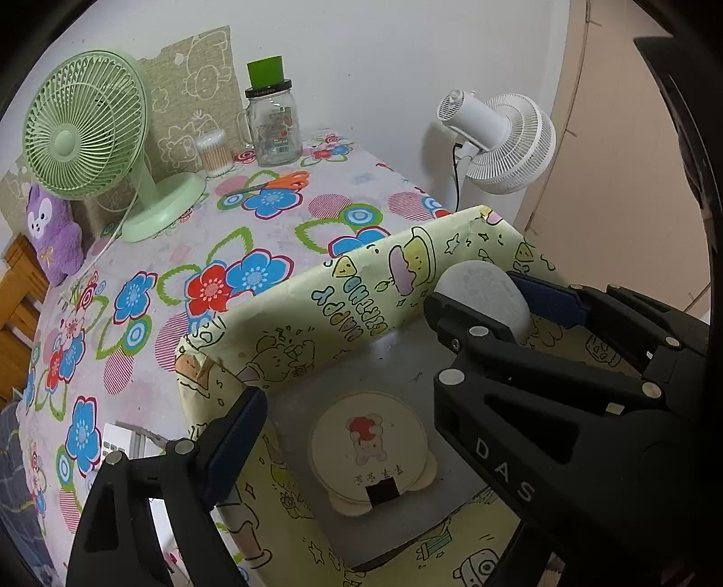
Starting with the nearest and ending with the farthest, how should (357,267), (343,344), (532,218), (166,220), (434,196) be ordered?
(357,267) < (343,344) < (166,220) < (434,196) < (532,218)

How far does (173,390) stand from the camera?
0.630ft

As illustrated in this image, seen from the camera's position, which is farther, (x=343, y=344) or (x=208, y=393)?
(x=343, y=344)

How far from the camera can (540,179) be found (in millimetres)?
882

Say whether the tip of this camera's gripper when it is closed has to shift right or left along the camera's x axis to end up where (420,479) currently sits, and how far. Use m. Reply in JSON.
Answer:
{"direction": "right", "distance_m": 0.034}

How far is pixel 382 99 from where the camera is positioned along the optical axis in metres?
0.493

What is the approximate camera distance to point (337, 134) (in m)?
0.456

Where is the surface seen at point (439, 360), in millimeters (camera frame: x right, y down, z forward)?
(55, 33, 197)

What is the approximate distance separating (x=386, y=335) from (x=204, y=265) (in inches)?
8.57

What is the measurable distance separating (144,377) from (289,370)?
167 mm

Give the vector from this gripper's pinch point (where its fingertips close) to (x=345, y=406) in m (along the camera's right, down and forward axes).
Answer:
(-0.012, 0.023, 0.040)

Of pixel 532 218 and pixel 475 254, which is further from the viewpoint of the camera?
pixel 532 218

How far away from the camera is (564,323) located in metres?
0.111

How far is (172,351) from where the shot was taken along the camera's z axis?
0.697ft

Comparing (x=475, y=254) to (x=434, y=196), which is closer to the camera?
(x=475, y=254)

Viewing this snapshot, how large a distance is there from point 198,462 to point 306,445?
10.7 cm

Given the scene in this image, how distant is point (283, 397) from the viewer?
0.177 m

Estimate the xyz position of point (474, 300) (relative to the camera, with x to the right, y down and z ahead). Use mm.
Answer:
(51, -7, 123)

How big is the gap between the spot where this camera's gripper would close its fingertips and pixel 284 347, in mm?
48

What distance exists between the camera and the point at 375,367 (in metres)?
0.194

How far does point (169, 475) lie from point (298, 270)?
22.5cm

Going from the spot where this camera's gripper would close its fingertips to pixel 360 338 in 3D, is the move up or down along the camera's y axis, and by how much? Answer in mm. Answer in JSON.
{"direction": "up", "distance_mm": 20}

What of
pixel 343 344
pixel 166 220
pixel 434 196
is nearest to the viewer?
pixel 343 344

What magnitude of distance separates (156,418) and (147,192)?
0.356 metres

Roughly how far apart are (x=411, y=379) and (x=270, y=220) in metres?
0.244

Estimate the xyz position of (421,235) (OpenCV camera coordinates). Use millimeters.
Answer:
(31, -43, 145)

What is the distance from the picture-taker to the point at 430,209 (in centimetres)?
31.3
